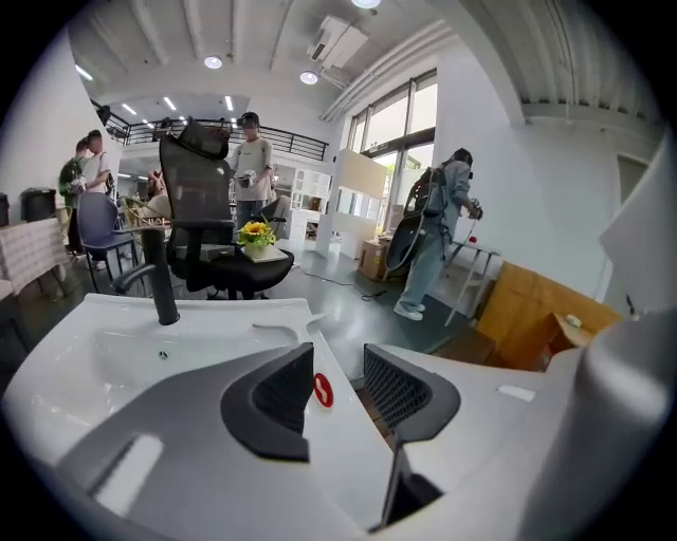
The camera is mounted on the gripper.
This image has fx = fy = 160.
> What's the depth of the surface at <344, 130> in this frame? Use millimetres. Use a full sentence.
In this image, the depth of the surface at <344, 130> is roughly 4387 millimetres.
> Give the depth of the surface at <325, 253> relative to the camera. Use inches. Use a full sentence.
Looking through the camera, the surface at <325, 253> is about 114.4 inches away.
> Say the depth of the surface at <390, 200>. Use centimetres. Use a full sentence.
Looking through the camera, the surface at <390, 200> is about 310.8 centimetres away.
